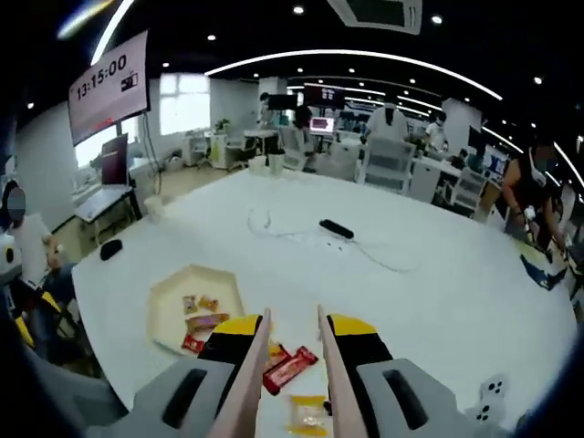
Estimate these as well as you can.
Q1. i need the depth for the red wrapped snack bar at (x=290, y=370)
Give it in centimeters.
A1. 23.1 cm

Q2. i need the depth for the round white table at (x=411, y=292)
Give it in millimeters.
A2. 375 mm

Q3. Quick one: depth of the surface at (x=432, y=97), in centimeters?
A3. 366.8 cm

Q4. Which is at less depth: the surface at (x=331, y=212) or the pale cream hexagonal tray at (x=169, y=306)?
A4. the pale cream hexagonal tray at (x=169, y=306)

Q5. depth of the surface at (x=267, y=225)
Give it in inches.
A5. 23.2 in

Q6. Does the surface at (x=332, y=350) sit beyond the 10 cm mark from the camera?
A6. no

